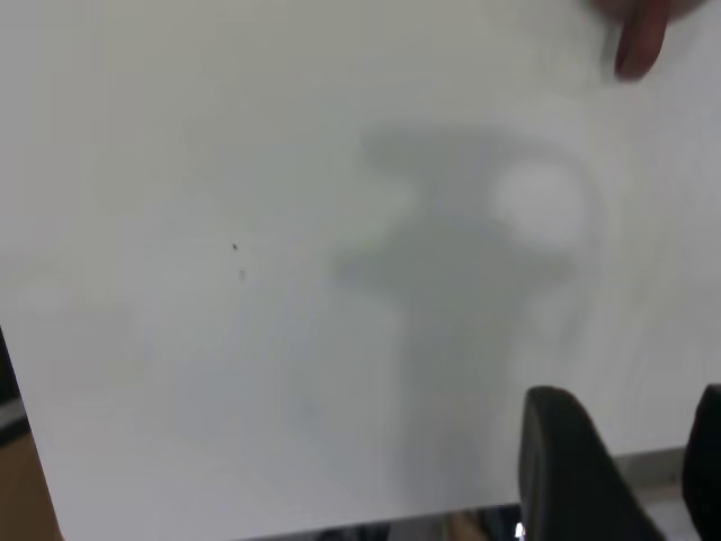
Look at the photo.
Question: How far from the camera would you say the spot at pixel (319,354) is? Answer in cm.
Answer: 53.0 centimeters

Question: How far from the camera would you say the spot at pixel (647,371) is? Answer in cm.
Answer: 49.1 centimeters

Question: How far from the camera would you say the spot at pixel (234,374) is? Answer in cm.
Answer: 54.5 centimeters

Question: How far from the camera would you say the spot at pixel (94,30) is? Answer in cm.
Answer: 52.0 centimeters

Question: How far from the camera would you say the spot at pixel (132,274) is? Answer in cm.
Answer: 54.7 centimeters

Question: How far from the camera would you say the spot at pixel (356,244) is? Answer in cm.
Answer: 51.2 centimeters

